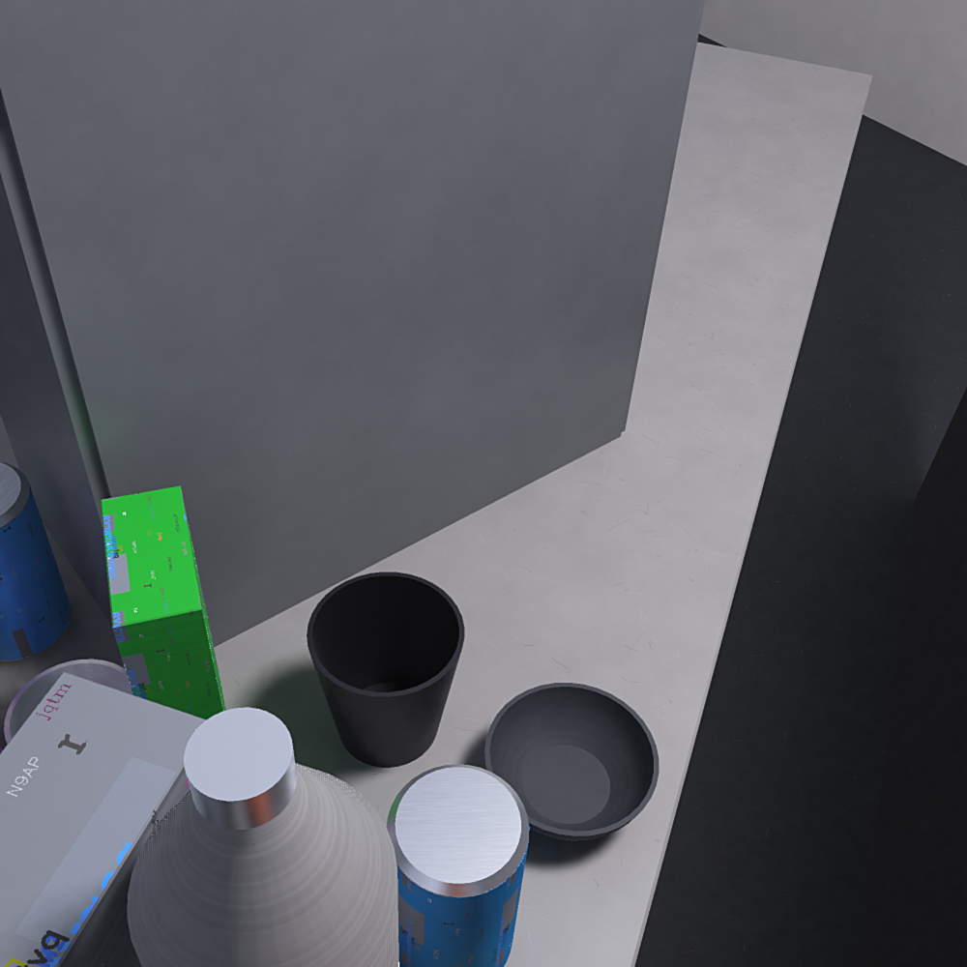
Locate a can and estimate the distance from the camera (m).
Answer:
(457, 866), 0.480 m

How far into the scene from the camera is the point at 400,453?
0.713m

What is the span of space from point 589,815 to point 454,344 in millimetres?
298

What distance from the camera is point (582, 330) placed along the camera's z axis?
2.494 feet

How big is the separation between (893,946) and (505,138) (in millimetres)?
985

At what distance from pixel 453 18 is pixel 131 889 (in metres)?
0.420

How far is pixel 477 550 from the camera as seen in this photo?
782 millimetres

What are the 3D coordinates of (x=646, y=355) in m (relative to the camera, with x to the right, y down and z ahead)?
(0.145, -0.114, 0.961)

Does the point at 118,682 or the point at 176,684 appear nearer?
the point at 176,684

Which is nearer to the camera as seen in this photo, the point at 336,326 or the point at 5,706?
the point at 336,326

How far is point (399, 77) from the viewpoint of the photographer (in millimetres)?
537

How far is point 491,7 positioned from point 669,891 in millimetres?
1106

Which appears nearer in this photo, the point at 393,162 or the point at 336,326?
the point at 393,162

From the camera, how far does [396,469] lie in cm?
72.0

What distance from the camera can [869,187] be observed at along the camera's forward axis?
2.653 meters

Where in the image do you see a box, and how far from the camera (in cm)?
[160, 602], 50.9 cm

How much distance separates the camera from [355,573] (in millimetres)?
760

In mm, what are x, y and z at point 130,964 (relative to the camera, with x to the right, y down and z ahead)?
(-134, 183, 410)

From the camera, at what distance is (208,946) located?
32.0cm
